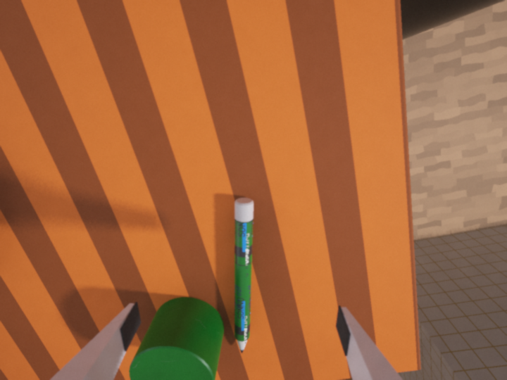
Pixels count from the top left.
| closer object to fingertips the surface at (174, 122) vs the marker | marker |
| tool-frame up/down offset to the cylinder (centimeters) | down by 5.2 |
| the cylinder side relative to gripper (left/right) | left |
